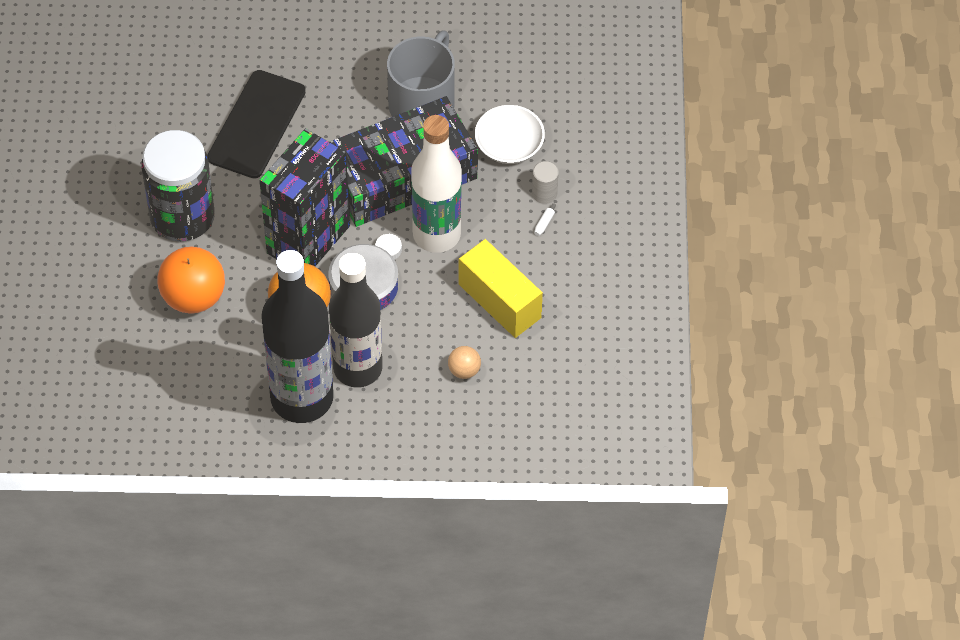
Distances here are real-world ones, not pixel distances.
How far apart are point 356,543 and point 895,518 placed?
1.43m

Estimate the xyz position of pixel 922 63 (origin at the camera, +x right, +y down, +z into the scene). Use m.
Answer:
(0.736, -0.427, 4.771)

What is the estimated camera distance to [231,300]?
11.509ft

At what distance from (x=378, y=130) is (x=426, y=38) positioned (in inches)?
5.57

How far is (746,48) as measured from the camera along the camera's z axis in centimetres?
478.3

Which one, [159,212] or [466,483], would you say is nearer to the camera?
[466,483]

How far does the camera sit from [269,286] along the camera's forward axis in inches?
136.27

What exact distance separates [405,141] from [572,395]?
38.8 centimetres

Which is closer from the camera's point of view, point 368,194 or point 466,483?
point 466,483

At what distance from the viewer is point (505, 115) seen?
363.8 cm

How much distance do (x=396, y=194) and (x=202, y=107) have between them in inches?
11.72

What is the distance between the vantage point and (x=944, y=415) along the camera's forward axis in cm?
442.4

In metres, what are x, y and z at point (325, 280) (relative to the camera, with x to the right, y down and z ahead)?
(-0.187, -0.048, 3.462)

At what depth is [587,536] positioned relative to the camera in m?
3.10

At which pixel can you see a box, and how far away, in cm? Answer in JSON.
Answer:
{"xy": [394, 157], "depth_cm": 353.9}

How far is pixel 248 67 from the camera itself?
369.0 centimetres

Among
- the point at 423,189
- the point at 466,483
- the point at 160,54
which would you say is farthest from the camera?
the point at 160,54

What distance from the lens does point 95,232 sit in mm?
3557

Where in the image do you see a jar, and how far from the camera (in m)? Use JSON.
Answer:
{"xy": [178, 185], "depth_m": 3.445}
